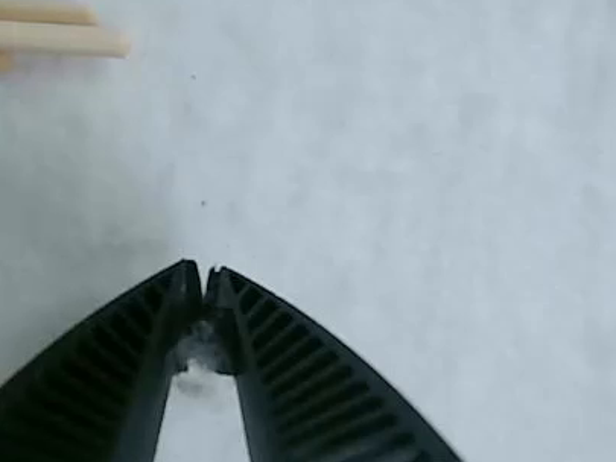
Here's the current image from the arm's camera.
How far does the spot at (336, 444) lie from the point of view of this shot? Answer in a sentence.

It's 3.7 inches away.

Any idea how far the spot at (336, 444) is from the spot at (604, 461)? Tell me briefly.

Roughly 5.3 inches in a straight line.

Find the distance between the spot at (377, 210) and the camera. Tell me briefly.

Roughly 7.2 inches from the viewpoint.

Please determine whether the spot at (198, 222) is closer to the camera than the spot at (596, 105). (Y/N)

Y

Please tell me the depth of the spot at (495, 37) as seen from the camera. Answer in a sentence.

That's 7.5 inches.

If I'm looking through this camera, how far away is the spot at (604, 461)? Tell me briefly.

7.9 inches.

